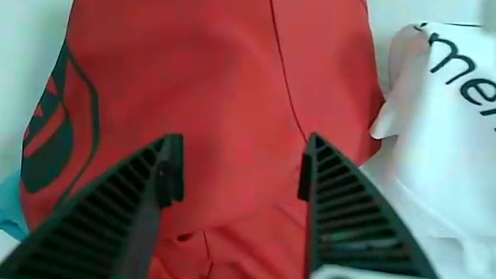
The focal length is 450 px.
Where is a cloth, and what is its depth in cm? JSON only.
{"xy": [221, 34], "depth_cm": 17.7}
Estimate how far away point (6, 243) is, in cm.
26.4
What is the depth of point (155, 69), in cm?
17.9
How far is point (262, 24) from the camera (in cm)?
18.0
